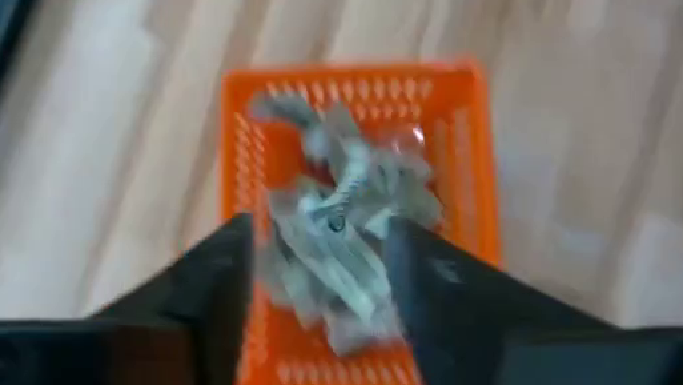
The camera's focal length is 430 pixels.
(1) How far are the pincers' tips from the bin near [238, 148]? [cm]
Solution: 9.6 cm
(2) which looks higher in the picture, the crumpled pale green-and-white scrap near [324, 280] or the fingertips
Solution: The fingertips
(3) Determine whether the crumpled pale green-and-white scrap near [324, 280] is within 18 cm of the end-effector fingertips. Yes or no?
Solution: Yes
